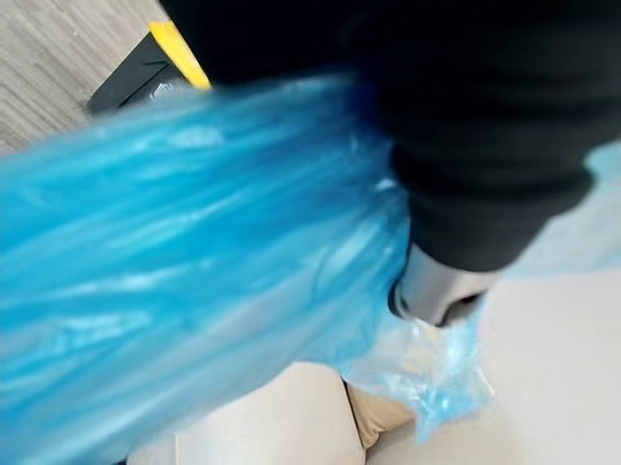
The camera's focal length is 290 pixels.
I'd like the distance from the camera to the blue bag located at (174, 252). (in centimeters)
7.7 cm or so.
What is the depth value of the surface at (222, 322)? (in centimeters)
9.0 cm or so.
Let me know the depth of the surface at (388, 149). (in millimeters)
Close to 83 mm.
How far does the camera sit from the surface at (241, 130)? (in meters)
Approximately 0.074 m.
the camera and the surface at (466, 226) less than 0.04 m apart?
no
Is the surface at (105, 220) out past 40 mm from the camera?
yes
